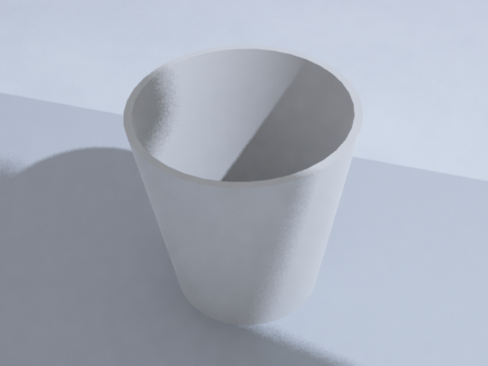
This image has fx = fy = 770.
Please tell me whether the spot at pixel x=78, y=1 or the spot at pixel x=211, y=261 is farther from the camera.
[a] the spot at pixel x=78, y=1 [b] the spot at pixel x=211, y=261
-> a
The spot at pixel x=258, y=346 is further than the spot at pixel x=255, y=216 by how much?
[a] 1.0 inches [b] 1.9 inches [c] 0.6 inches
-> b
Does the spot at pixel x=287, y=60 appear closer to the camera than the spot at pixel x=443, y=168 in this picture?
[a] No [b] Yes
-> b
Let me know the depth of the spot at pixel x=146, y=94.
[a] 7.2 inches [b] 18.6 inches [c] 11.6 inches [d] 4.5 inches
-> c
What distance separates the spot at pixel x=78, y=1 from the spot at pixel x=211, y=261?
[a] 11.9 inches [b] 5.9 inches
-> a
